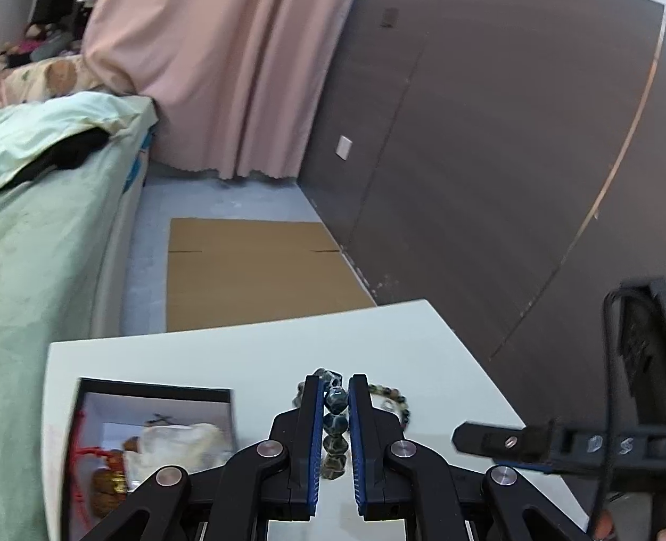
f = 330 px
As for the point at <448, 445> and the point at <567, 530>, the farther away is the point at <448, 445>.
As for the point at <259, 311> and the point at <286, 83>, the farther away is the point at <286, 83>.
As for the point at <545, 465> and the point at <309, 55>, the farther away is the point at <309, 55>.
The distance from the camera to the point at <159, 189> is 137.9 cm.
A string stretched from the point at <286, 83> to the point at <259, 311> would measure 107.9 cm.
